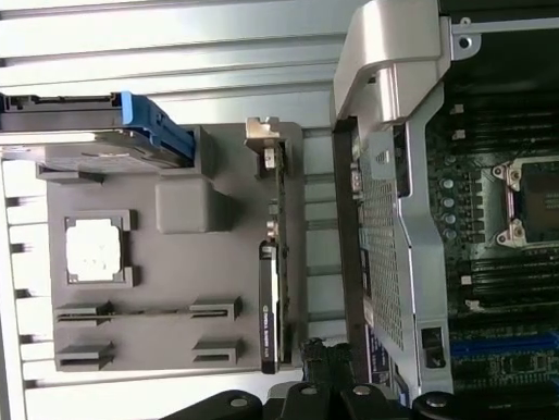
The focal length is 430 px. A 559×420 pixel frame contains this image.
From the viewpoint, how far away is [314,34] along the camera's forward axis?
375 millimetres

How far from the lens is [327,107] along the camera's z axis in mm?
373

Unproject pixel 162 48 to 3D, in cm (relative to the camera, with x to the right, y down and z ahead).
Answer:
(-10.1, -13.9, 38.2)

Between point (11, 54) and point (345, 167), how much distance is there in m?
0.305

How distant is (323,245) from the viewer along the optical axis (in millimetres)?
371

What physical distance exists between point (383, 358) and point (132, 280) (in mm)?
218

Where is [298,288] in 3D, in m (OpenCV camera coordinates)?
(0.016, 0.067, 0.363)

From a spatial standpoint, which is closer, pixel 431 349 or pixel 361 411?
pixel 361 411

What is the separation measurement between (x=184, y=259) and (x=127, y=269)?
4.6cm

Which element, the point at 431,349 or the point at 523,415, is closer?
the point at 431,349

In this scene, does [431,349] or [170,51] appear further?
[170,51]

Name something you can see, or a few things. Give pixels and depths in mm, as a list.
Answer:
- motherboard (532, 325): 340 mm

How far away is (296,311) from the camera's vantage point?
1.181 ft

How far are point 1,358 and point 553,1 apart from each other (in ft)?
1.555

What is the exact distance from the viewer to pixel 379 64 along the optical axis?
0.682 feet

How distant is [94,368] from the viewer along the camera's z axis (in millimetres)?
343

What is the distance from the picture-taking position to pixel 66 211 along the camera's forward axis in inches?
14.57

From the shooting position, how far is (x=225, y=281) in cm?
36.7
